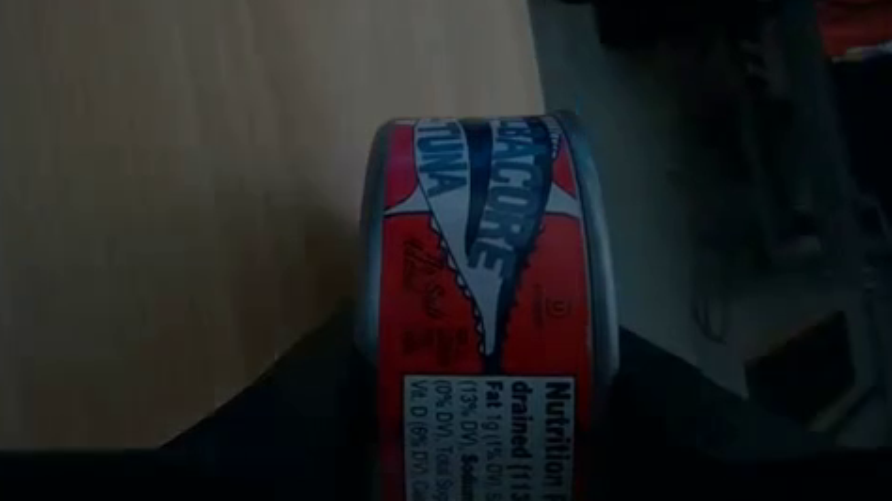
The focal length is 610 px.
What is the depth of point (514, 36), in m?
0.213
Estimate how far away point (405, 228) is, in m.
0.079
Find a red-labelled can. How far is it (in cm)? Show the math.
Position in the image: (488, 343)
Edges: (356, 332), (618, 332)
Size in pixels = 618 − 356 = 262 px
Physical size ≈ 3.2 cm
Depth = focal length × physical size ÷ size in pixels = 610 × 3.2 ÷ 262 = 7.5 cm
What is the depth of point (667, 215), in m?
1.989
